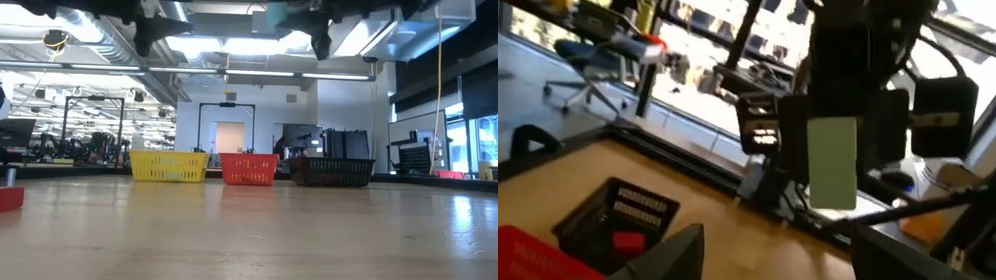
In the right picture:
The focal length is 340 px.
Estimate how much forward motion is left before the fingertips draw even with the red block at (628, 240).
290 mm
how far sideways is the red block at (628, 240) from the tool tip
left 160 mm
